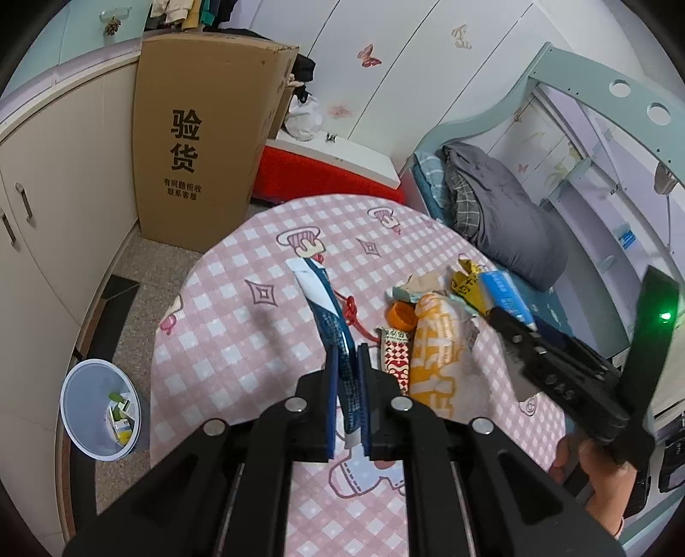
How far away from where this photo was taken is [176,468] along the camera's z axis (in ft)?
0.152

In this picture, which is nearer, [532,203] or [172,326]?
[172,326]

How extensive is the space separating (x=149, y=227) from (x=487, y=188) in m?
1.470

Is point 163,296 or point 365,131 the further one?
point 365,131

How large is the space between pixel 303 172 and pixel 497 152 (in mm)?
1216

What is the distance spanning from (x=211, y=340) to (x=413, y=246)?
0.902ft

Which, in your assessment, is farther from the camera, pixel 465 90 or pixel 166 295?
pixel 465 90

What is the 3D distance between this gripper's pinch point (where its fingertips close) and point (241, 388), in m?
0.084

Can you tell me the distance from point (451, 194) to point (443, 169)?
0.706 feet

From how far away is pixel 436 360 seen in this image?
0.199 m

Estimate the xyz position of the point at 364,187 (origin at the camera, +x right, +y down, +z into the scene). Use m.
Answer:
(0.093, -0.467, 1.184)

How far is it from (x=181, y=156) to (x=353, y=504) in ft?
2.992

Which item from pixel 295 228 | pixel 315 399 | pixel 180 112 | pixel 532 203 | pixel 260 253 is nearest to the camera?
pixel 315 399

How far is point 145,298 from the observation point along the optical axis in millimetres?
772

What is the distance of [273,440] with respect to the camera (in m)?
0.061

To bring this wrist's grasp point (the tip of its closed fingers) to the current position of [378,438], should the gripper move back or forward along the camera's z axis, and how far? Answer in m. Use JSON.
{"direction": "back", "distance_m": 0.064}

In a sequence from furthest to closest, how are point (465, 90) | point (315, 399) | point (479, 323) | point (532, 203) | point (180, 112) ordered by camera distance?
1. point (532, 203)
2. point (465, 90)
3. point (180, 112)
4. point (479, 323)
5. point (315, 399)

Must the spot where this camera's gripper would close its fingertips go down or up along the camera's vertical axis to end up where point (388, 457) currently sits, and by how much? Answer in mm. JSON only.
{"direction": "down", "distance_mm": 17}

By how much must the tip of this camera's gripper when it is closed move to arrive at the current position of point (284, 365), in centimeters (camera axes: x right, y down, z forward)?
(-4.4, 2.3, 5.4)

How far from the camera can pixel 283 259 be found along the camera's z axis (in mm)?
240

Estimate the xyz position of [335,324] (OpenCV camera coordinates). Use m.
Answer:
(-0.005, 0.018, 0.124)

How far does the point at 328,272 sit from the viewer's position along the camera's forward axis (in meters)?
0.255

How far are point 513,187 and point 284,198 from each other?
1280 mm

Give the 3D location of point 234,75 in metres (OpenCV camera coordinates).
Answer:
(-0.280, -0.538, 0.467)

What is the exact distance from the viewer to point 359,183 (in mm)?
1163

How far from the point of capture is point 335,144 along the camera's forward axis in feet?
3.921

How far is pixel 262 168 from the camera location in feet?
3.502
